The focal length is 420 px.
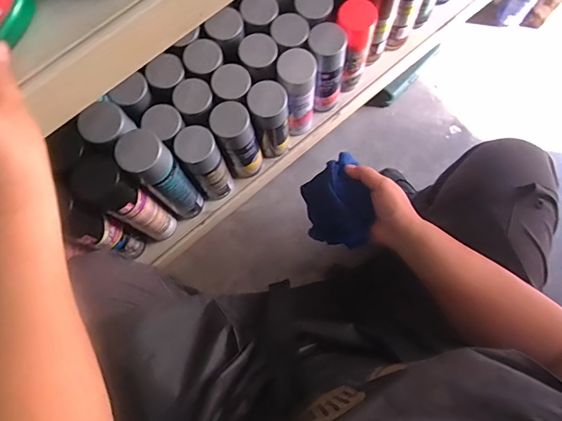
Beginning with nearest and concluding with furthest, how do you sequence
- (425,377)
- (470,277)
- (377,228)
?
(425,377) → (470,277) → (377,228)

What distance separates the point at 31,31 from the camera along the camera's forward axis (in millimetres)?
300

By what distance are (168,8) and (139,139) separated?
0.260m

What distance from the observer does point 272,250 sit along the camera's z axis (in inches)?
37.33

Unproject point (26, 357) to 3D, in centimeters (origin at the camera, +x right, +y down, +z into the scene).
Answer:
(-15.2, 8.8, 25.1)

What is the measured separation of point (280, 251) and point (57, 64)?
69.6cm

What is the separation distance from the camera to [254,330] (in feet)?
1.689

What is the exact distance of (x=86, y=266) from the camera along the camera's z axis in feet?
1.656

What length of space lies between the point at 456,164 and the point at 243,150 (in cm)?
34.0

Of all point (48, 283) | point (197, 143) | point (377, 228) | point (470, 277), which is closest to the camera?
point (48, 283)

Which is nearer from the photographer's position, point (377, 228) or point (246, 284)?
point (377, 228)

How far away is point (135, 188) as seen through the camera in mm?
608

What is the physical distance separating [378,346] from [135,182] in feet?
1.279

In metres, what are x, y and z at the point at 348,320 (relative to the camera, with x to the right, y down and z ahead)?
(0.080, 0.129, 0.495)

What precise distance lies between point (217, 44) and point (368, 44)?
0.268 m

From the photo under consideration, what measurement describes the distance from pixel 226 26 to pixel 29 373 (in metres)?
0.602

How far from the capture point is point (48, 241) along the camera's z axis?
0.276 meters

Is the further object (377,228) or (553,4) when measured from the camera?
(553,4)

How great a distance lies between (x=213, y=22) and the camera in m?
0.688

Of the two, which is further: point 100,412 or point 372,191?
point 372,191

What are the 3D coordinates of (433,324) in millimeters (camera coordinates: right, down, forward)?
(172, 128, 475)

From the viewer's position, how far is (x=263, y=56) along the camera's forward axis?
0.669 metres

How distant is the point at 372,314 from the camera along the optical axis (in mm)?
501
